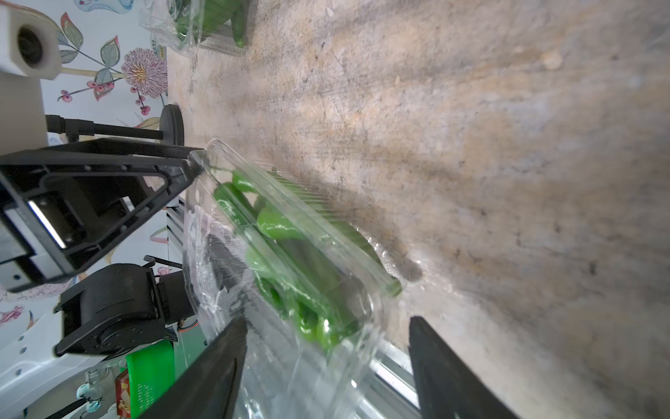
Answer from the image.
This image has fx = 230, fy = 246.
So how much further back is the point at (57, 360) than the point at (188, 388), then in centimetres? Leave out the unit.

16.9

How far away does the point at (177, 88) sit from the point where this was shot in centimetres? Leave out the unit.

43.9

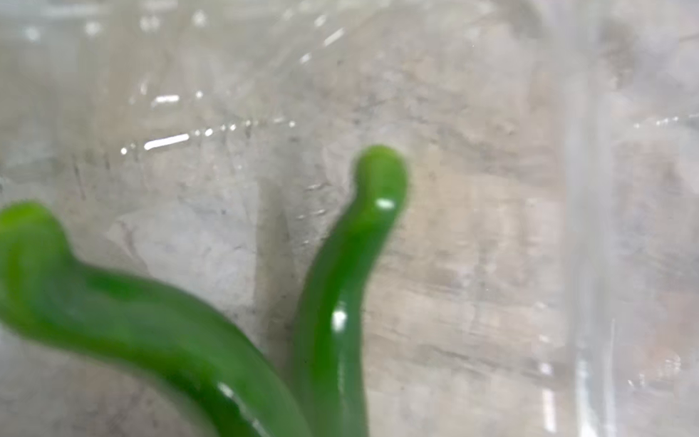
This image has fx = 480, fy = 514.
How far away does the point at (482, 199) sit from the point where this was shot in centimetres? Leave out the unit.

14.9

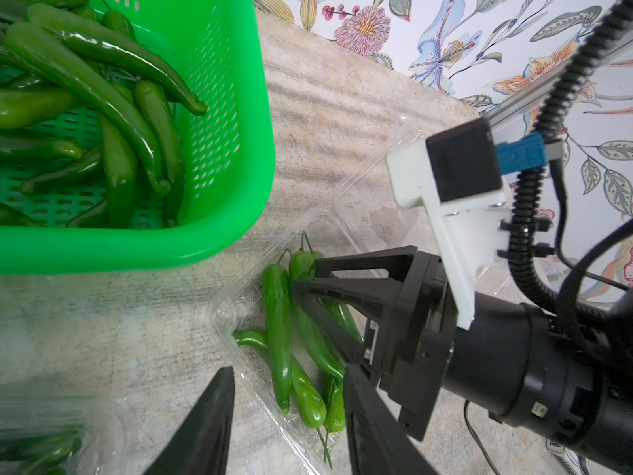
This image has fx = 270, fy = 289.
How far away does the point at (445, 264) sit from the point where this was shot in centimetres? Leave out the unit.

12.6

